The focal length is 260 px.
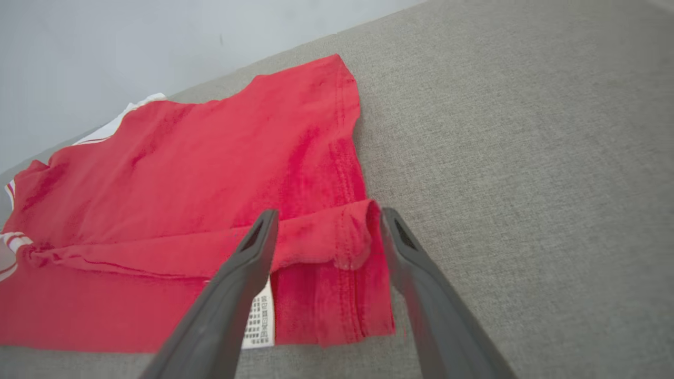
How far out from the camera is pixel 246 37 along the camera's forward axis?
0.466 metres

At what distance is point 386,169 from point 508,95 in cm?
10.2

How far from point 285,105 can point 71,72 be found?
0.573 meters

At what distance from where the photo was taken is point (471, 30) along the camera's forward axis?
9.18 inches

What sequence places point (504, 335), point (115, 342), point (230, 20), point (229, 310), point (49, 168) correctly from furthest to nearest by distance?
point (230, 20) → point (49, 168) → point (115, 342) → point (504, 335) → point (229, 310)

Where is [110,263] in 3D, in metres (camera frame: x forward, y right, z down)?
(0.168, -0.151, 0.051)

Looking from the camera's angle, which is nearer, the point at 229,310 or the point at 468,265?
the point at 229,310

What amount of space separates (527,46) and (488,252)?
0.183 m

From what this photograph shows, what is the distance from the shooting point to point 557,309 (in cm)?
10.7

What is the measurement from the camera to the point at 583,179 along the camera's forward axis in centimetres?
13.1

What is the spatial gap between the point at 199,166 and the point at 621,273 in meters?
0.257

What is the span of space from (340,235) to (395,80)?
0.498 feet

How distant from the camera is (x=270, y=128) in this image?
0.657ft

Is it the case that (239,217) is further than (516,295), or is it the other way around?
(239,217)

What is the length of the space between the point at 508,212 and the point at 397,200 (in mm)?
57

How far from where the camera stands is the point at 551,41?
0.198m

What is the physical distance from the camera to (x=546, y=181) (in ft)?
0.444

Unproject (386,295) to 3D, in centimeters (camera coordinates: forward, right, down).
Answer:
(12.3, 2.4, 5.1)

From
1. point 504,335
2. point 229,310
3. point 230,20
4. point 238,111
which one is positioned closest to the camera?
point 229,310

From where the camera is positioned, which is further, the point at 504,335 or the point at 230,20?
the point at 230,20

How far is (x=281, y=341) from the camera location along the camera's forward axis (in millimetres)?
128

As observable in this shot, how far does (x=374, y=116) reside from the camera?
7.69 inches

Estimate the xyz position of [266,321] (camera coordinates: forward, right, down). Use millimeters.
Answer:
(128, -35, 67)
